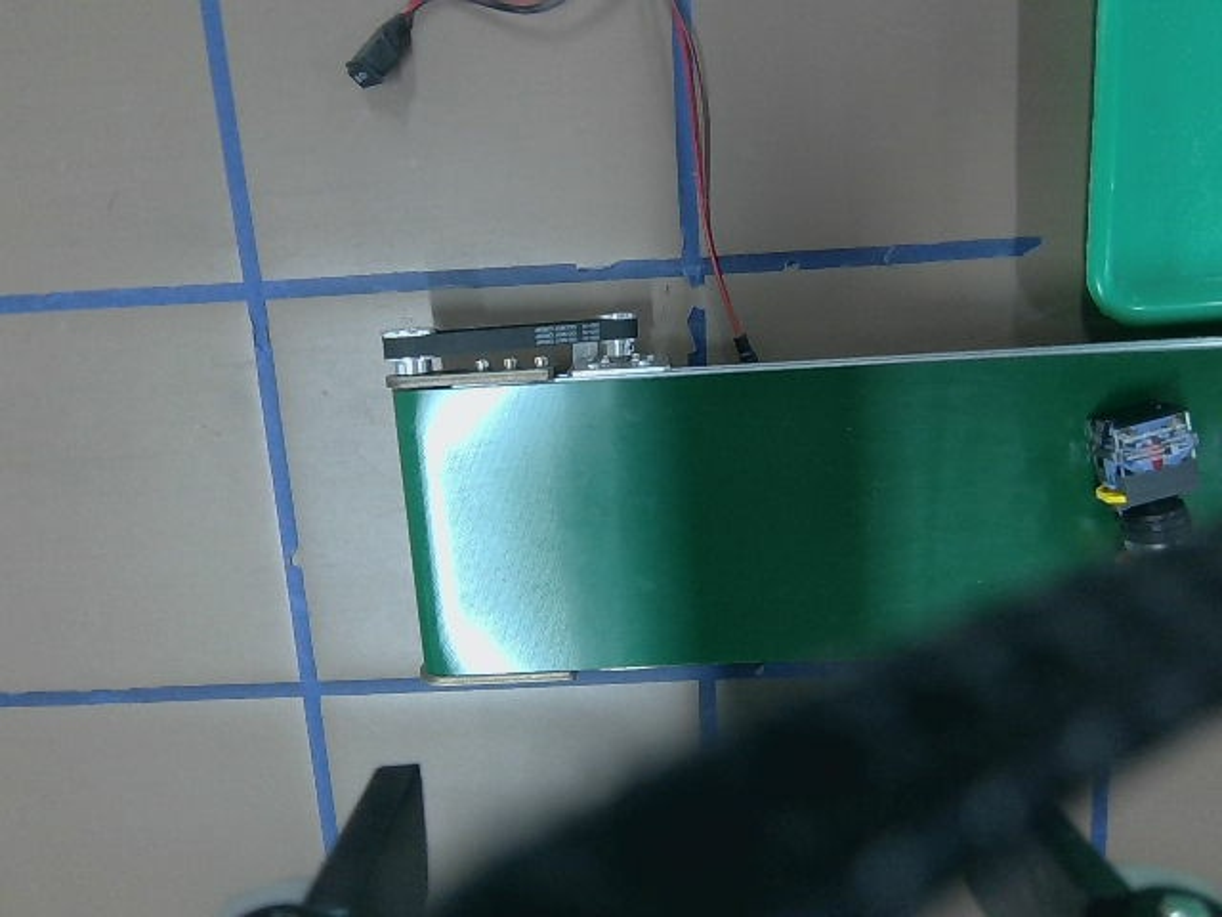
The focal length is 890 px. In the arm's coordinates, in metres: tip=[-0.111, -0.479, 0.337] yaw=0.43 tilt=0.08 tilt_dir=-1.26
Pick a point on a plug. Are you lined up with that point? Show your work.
Plug: pixel (379, 56)
Spot straight below the gripper: (650, 472)
Error right in the image ≈ -0.131 m
Error up in the image ≈ 0.203 m
Image right, in the arm's axes = (cos(yaw), sin(yaw)) = (cos(0.43), sin(0.43)) = (0.909, 0.417)
Image up, in the arm's axes = (-sin(yaw), cos(yaw)) = (-0.417, 0.909)
Move = error right × image right + error up × image up = -0.131 × (0.909, 0.417) + 0.203 × (-0.417, 0.909) = (-0.204, 0.130) m
New position = tip + move = (-0.111, -0.479) + (-0.204, 0.130) = (-0.315, -0.349) m
Distance to move = √((-0.204)² + 0.130²) = 0.242 m
Lined up (within 0.02 m)? 0.242 ≥ 0.02, so no
